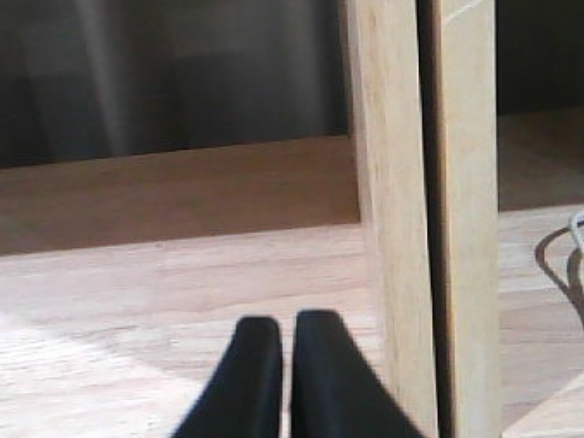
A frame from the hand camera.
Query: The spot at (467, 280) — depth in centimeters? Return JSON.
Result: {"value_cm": 30.2}
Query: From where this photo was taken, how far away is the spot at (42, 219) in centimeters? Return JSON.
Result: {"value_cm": 53.5}
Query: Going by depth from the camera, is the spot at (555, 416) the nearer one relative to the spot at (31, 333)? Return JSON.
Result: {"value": true}
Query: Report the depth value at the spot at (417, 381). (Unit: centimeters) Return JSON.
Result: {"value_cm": 31.7}
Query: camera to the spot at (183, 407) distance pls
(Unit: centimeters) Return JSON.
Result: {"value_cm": 36.9}
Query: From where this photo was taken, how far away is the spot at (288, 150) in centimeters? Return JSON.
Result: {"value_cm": 58.9}
